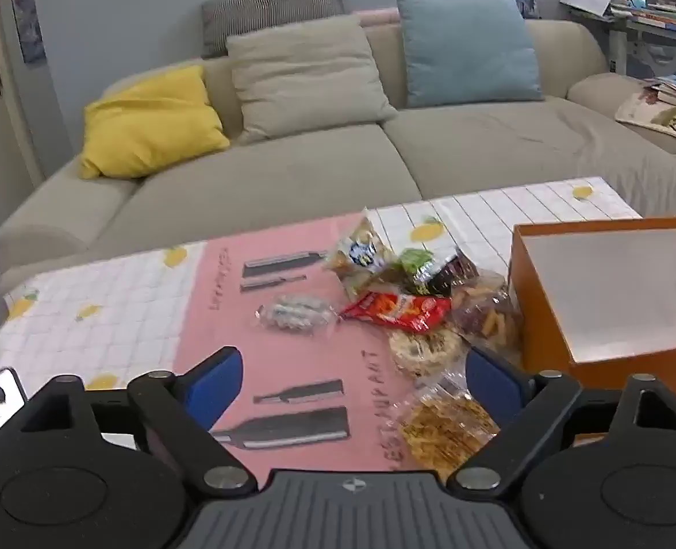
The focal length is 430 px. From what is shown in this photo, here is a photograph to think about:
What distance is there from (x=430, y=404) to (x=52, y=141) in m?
3.045

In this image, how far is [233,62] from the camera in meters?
1.186

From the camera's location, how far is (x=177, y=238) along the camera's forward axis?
2.600 ft

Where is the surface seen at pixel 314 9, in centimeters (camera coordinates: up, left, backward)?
(88.5, 8.6, -124.1)

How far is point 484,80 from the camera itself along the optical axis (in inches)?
45.66

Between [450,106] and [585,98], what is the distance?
513 mm

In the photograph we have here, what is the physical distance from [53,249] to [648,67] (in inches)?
81.74

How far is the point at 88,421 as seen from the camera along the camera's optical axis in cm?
7.2

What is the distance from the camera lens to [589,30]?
1.300m

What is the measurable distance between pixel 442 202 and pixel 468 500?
2.396ft

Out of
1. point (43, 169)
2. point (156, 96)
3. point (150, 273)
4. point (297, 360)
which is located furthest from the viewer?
point (43, 169)

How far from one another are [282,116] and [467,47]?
61.6 cm

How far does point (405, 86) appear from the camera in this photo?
1.243 m

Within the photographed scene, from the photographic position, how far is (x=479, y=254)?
1.982ft

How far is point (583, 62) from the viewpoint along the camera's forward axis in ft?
4.171

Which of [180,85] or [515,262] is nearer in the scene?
[515,262]

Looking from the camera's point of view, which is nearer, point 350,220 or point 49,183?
point 350,220

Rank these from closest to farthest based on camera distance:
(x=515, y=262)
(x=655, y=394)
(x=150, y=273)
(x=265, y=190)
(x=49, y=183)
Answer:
(x=655, y=394) < (x=515, y=262) < (x=150, y=273) < (x=265, y=190) < (x=49, y=183)

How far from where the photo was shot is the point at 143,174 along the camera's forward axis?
1.094 metres

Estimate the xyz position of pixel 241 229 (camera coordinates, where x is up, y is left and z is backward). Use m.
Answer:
(0.083, 0.181, -0.784)

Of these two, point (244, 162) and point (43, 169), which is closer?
point (244, 162)

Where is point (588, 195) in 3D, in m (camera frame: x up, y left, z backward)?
(0.144, -0.470, -0.698)

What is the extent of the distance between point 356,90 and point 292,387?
0.941 metres
